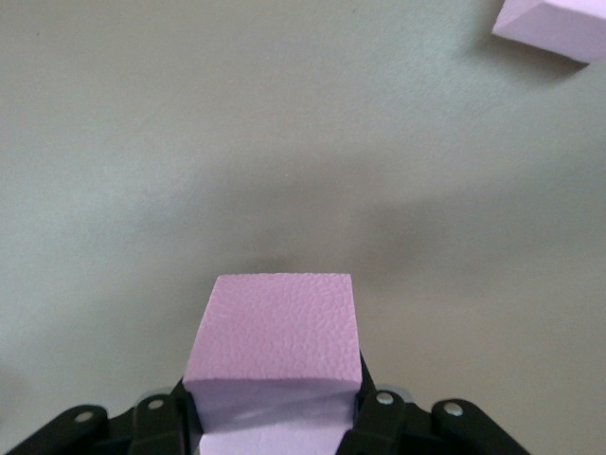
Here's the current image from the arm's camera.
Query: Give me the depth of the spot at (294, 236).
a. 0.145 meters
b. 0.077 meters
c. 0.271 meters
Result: c
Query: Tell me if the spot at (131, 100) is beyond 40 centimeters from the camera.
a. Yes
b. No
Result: b
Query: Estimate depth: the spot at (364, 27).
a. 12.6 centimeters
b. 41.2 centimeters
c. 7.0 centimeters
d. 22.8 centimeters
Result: d
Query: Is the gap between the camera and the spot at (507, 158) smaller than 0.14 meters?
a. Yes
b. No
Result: b
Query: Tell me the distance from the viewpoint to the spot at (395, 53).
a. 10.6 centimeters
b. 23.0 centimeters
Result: b
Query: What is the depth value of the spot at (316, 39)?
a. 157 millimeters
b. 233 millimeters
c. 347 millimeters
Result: b
